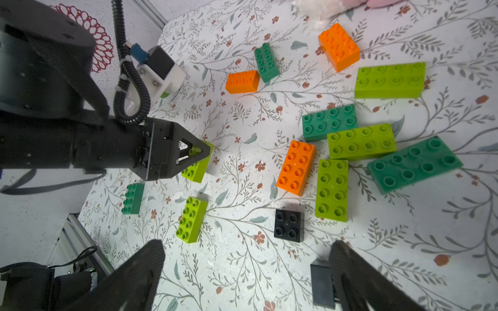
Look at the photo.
Q1. How wide is the black square brick seen at (288,225), so I know how far to open the claw? Round it.
A1. 3 centimetres

